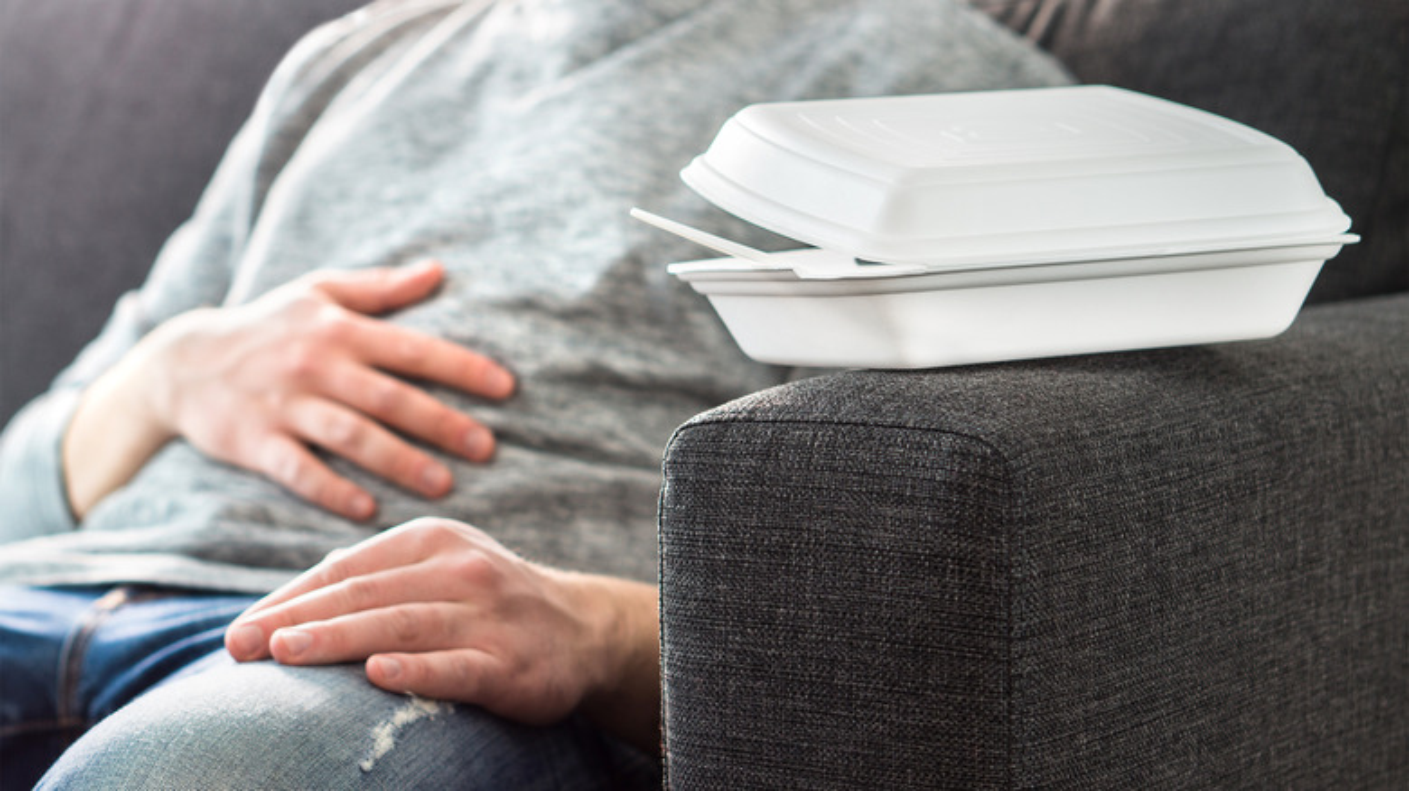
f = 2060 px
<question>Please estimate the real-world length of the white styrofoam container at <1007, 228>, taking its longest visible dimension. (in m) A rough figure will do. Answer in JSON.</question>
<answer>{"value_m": 0.24}</answer>
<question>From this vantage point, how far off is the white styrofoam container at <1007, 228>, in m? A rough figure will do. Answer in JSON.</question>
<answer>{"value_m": 0.72}</answer>
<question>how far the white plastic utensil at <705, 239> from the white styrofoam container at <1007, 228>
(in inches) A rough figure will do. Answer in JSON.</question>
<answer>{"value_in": 4}</answer>
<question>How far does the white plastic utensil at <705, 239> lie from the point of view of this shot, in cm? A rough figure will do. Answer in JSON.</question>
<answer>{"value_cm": 73}</answer>
